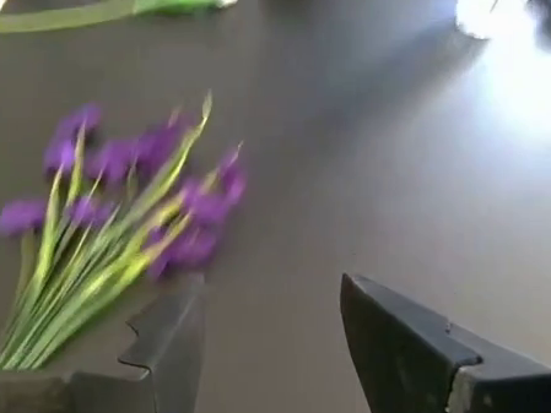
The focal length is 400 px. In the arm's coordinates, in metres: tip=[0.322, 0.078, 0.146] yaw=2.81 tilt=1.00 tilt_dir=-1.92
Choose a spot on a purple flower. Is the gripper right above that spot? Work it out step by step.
Purple flower: pixel (21, 218)
Spot straight below the gripper: (253, 409)
Gap right in the picture ≈ -0.167 m
Gap up in the picture ≈ 0.120 m
Picture right, in the arm's axes = (cos(yaw), sin(yaw)) = (cos(2.81), sin(2.81)) = (-0.946, 0.326)
Picture up, in the arm's axes = (-sin(yaw), cos(yaw)) = (-0.326, -0.946)
Move = gap right × picture right + gap up × picture up = -0.167 × (-0.946, 0.326) + 0.120 × (-0.326, -0.946) = (0.119, -0.168) m
New position = tip + move = (0.322, 0.078) + (0.119, -0.168) = (0.441, -0.090) m
Length of the move = √(0.119² + (-0.168)²) = 0.206 m
Lined up (within 0.02 m)? 0.206 ≥ 0.02, so no
